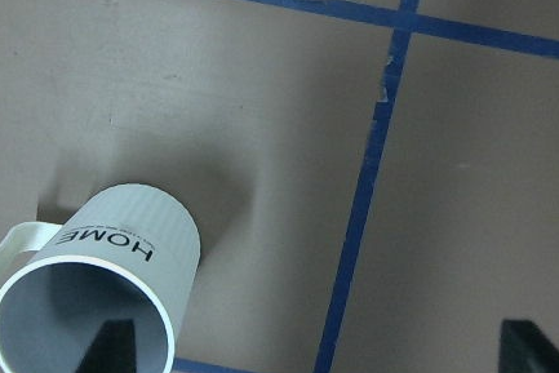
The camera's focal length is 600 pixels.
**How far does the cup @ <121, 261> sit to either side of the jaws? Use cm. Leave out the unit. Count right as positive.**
-7.8

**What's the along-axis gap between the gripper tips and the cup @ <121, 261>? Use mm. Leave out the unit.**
106

